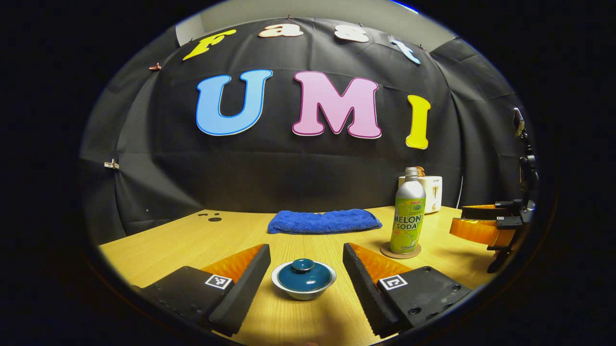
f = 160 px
The distance from the camera to the surface at (307, 64) is 21.4 in.
The distance of the wooden table at (193, 236) from the surface at (307, 64) is about 34.8 in.
The bottle at (409, 219) and the folded blue towel at (323, 221) sit about 10.4 in from each other.
